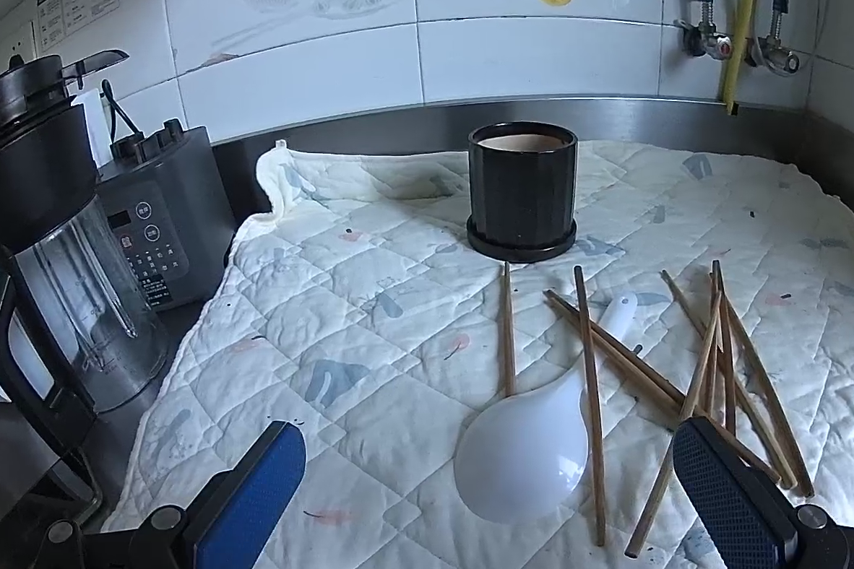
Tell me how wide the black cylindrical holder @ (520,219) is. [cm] 9.6cm
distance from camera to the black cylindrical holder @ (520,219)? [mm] 399mm
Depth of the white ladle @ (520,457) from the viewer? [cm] 24.5cm
